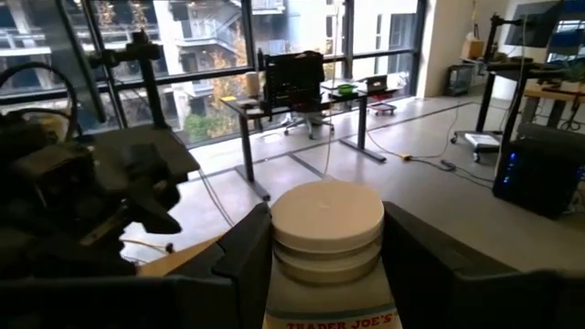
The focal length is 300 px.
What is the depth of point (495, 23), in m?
2.644
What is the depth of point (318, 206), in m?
0.097
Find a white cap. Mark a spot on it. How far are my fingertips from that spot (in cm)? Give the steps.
Where the fingertips would meet: at (327, 215), depth ~ 10.9 cm
White cap: at (327, 213), depth ~ 9.3 cm
Forward = object depth - fingertip depth = 9.3 - 10.9 = -1.6 cm
Right of the fingertips ~ -0.1 cm
Down from the fingertips ~ -0.3 cm
Distance = sqrt(forward**2 + right**2 + down**2) = sqrt((-1.6)**2 + (-0.1)**2 + (-0.3)**2) = 1.6 cm
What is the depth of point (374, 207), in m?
0.094
